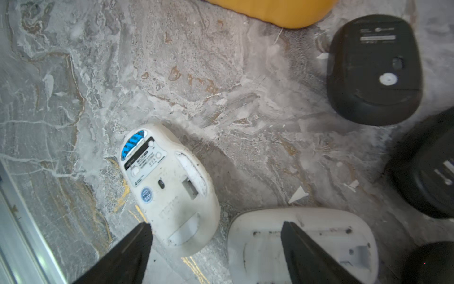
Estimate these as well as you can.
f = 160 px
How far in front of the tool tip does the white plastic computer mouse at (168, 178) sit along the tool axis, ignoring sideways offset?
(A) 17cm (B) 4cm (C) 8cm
(B)
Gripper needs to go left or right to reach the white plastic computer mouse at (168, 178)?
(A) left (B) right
(A)
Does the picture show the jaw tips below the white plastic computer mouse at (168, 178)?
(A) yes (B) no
(A)
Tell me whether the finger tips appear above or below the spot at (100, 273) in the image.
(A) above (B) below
(A)
